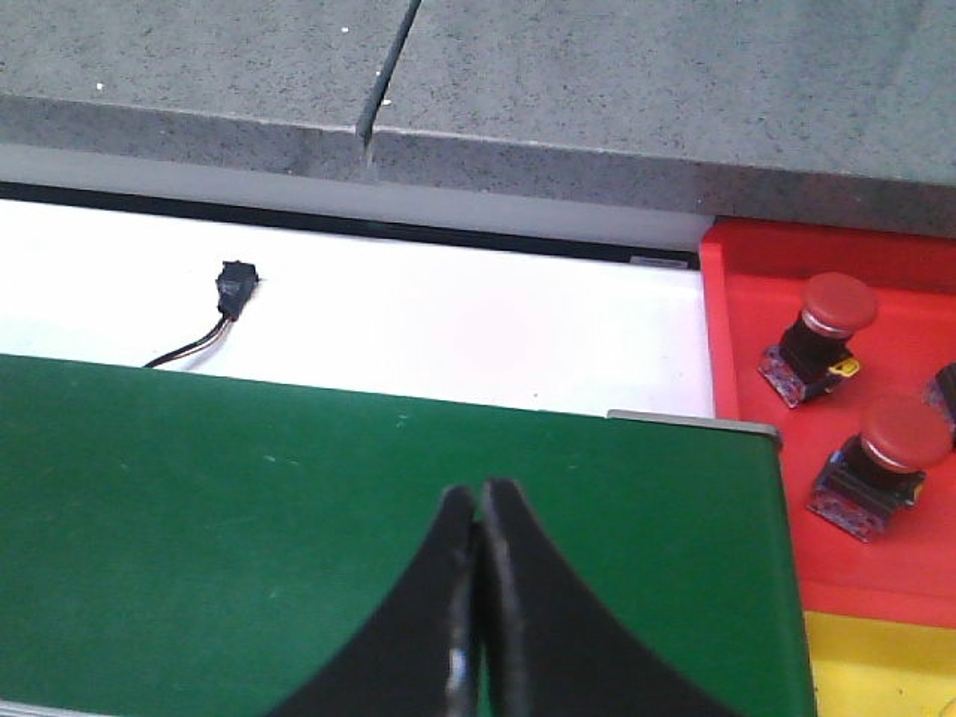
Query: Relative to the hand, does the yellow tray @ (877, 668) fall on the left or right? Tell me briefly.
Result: Relative to the gripper, the yellow tray @ (877, 668) is on the right.
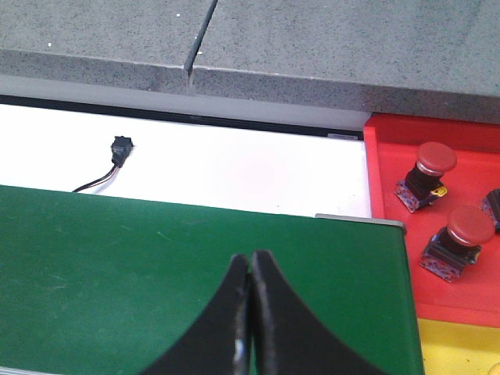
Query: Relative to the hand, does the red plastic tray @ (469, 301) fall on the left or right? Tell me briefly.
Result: Relative to the gripper, the red plastic tray @ (469, 301) is on the right.
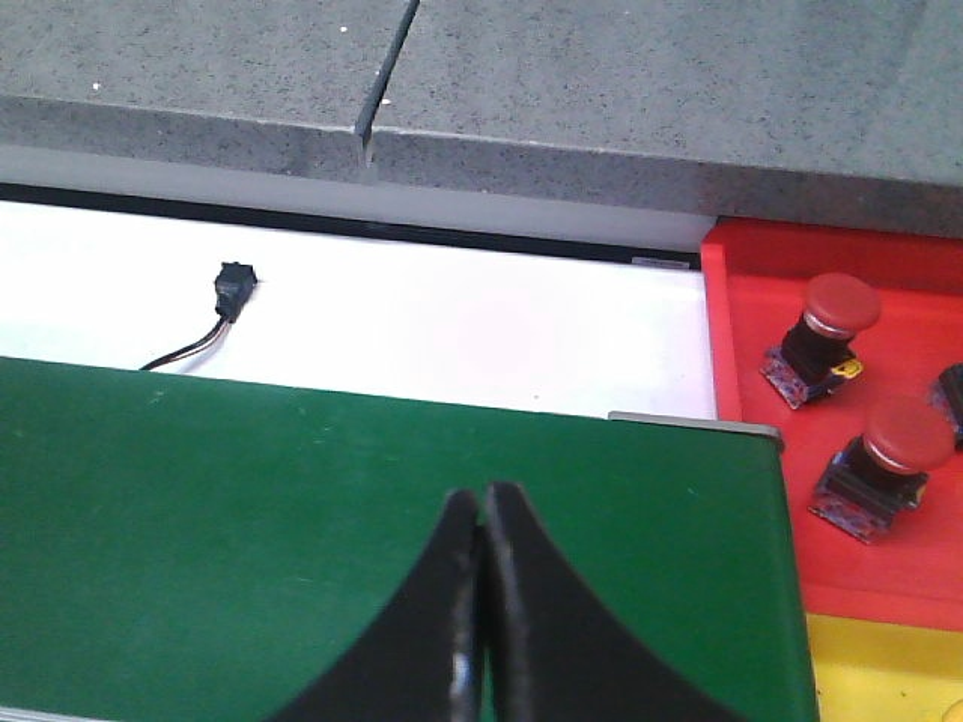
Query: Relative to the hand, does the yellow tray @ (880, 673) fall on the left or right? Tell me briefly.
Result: Relative to the gripper, the yellow tray @ (880, 673) is on the right.
